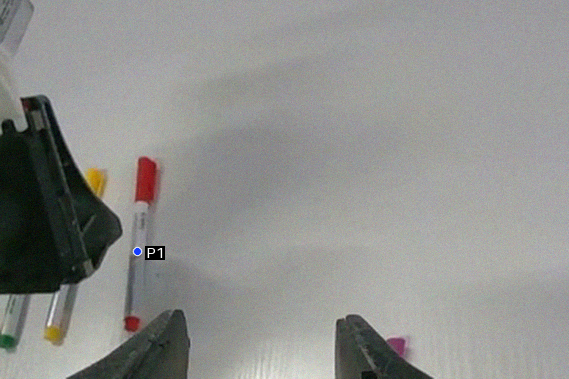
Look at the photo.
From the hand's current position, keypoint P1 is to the left.
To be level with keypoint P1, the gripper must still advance 20.1 centimeters.
